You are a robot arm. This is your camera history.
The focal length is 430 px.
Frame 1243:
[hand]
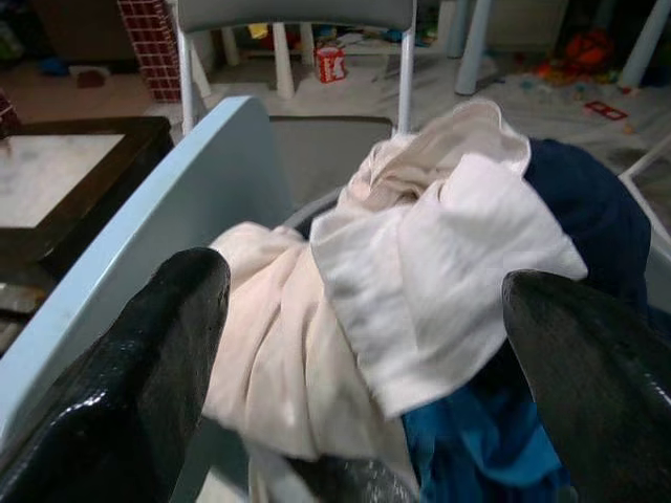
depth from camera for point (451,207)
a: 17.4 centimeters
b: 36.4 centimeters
a

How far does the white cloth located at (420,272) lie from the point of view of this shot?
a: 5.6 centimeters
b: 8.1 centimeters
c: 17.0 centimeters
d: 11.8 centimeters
c

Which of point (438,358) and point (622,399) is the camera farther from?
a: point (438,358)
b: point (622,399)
a

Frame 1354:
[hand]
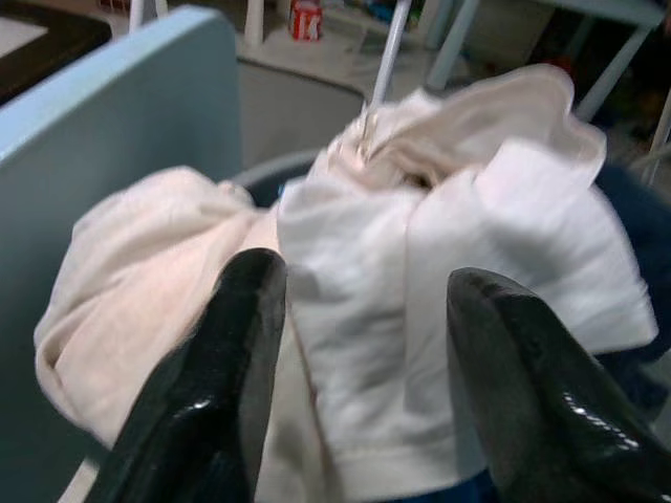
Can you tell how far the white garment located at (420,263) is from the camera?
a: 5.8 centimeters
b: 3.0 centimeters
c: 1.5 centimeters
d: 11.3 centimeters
d

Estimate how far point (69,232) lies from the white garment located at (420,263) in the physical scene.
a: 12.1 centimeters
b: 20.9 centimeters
b

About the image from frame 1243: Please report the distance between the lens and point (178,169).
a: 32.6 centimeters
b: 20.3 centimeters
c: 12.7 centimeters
a

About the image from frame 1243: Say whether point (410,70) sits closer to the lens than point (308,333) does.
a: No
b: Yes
a

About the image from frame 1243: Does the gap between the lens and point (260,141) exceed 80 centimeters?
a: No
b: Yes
a

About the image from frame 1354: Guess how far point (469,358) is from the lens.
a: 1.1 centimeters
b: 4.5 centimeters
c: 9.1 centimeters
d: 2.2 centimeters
c

